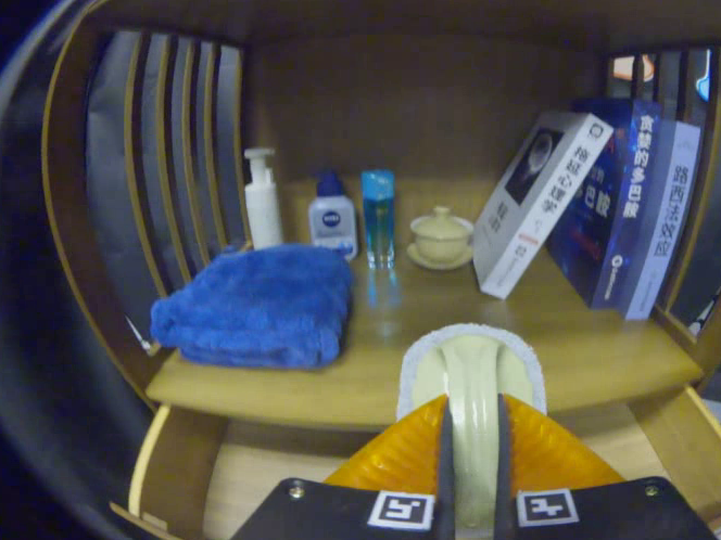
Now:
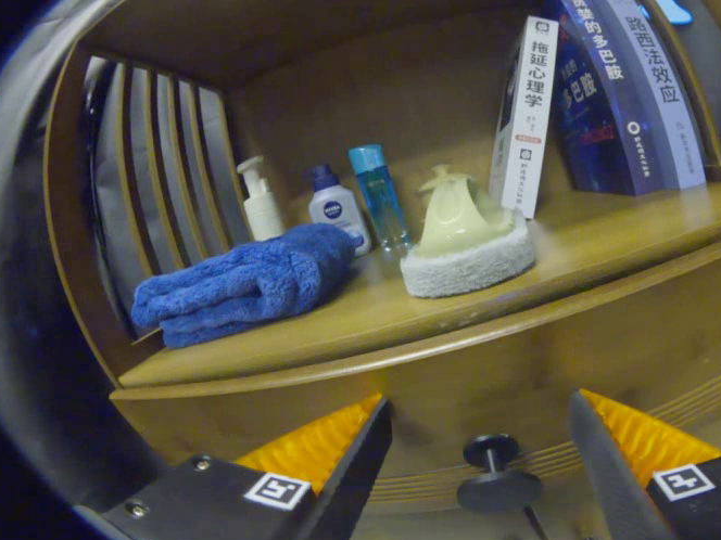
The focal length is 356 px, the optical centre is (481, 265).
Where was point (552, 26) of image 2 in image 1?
[605, 133]
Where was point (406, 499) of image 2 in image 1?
hidden
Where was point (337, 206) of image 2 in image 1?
[336, 216]
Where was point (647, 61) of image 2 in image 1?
[665, 215]
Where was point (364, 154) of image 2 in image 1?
[375, 182]
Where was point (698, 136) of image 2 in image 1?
[664, 284]
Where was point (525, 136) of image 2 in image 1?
[526, 236]
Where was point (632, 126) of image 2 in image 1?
[617, 259]
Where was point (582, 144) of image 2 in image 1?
[569, 235]
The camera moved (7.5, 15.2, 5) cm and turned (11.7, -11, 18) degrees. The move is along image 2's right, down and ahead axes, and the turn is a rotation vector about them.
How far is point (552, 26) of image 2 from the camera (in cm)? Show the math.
Match in image 1: (605, 133)
Lens distortion: too large to triangulate
Depth by eye ~ 28.4 cm
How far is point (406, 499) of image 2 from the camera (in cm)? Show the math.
Match in image 1: hidden, so can't triangulate
Depth by eye ~ 14.9 cm
